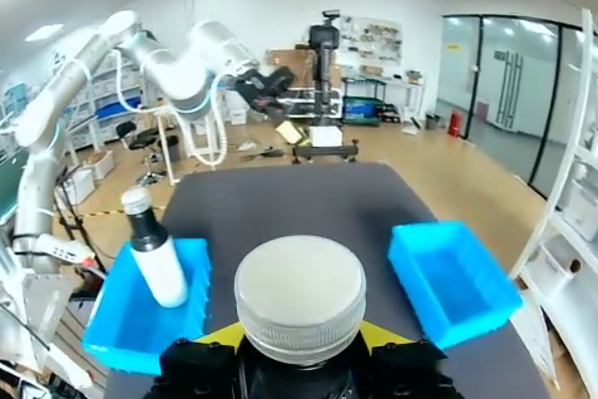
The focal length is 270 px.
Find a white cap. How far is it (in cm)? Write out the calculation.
Pixel: (300, 285)
Opposite edges: (236, 300), (365, 300)
Apparent size = 365 - 236 = 129 px
Physical size: about 3.9 cm
Distance = focal length * physical size / apparent size = 270 * 3.9 / 129 = 8.2 cm
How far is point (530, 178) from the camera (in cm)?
259.2
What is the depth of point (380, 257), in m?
0.509
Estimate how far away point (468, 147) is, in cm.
346.0
